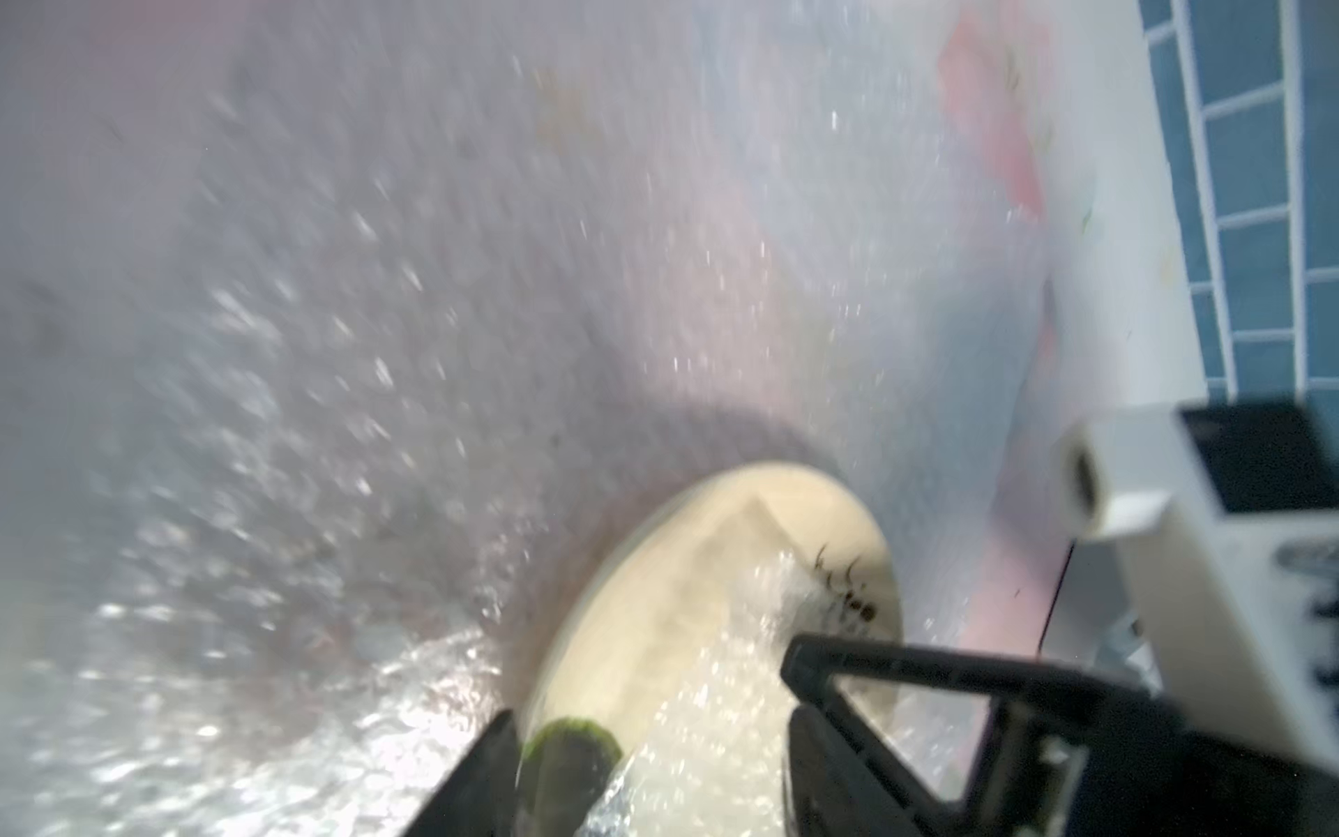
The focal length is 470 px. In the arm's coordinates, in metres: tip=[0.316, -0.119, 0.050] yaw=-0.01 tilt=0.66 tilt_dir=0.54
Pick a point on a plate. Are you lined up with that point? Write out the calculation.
Plate: at (694, 579)
Where the gripper would land if lowered straight down: (605, 642)
Error right in the picture ≈ 0.026 m
Error up in the picture ≈ 0.010 m
Picture right, in the arm's axes = (cos(yaw), sin(yaw)) = (cos(-0.01), sin(-0.01)) = (1.000, -0.010)
Picture up, in the arm's axes = (-sin(yaw), cos(yaw)) = (0.010, 1.000)
Move = error right × picture right + error up × picture up = 0.026 × (1.000, -0.010) + 0.010 × (0.010, 1.000) = (0.026, 0.010) m
Goal = tip + move = (0.316, -0.119) + (0.026, 0.010) = (0.342, -0.109) m
Length of the move = √(0.026² + 0.010²) = 0.028 m
Lined up (within 0.02 m)? 0.028 ≥ 0.02, so no
